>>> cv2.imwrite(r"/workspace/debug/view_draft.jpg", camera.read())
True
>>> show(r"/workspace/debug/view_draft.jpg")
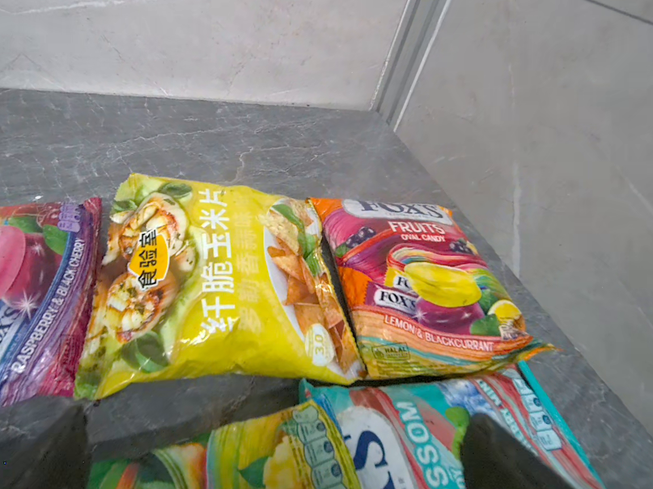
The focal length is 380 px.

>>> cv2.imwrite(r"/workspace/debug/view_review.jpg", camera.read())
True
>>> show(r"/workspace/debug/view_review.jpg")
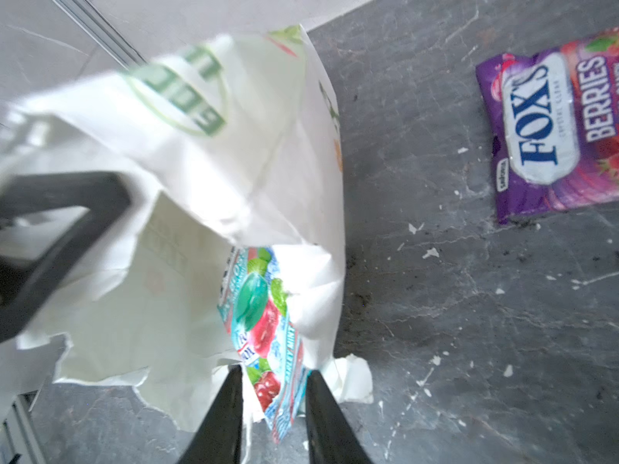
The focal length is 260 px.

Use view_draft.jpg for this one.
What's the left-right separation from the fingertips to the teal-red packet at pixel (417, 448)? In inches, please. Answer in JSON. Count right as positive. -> {"right_in": 2.6}
